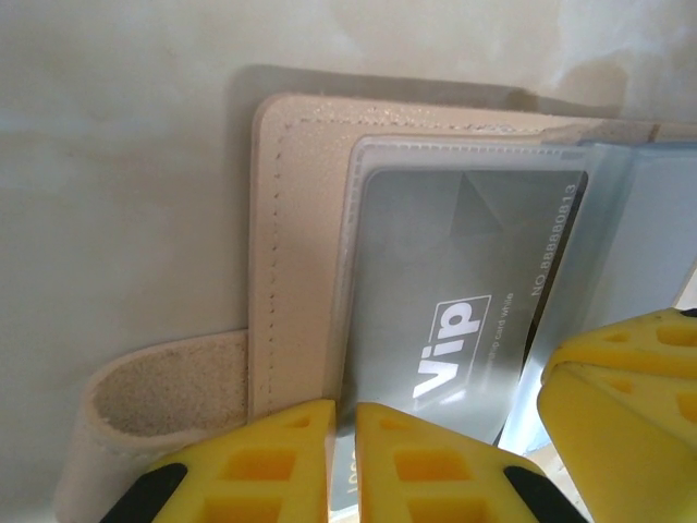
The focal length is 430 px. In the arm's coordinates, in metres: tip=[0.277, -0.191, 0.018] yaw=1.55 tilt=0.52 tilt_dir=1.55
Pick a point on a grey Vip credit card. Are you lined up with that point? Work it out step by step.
Grey Vip credit card: pixel (459, 247)
Where the gripper would land: (343, 420)
Offset right in the image ≈ 0.026 m
Offset up in the image ≈ 0.037 m
Image right, in the arm's axes = (cos(yaw), sin(yaw)) = (cos(1.55), sin(1.55)) = (0.021, 1.000)
Image up, in the arm's axes = (-sin(yaw), cos(yaw)) = (-1.000, 0.021)
Move = offset right × image right + offset up × image up = 0.026 × (0.021, 1.000) + 0.037 × (-1.000, 0.021) = (-0.036, 0.027) m
Target = tip + move = (0.277, -0.191) + (-0.036, 0.027) = (0.241, -0.164) m
Length of the move = √((-0.036)² + 0.027²) = 0.045 m
Lined up (within 0.02 m)? 0.045 ≥ 0.02, so no
